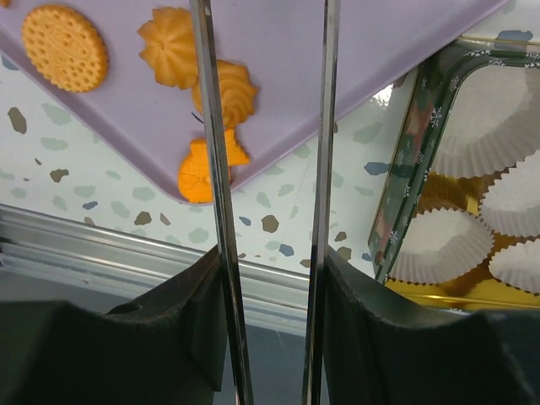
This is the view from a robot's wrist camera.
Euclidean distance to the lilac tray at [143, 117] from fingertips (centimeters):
14
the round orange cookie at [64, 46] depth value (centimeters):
19
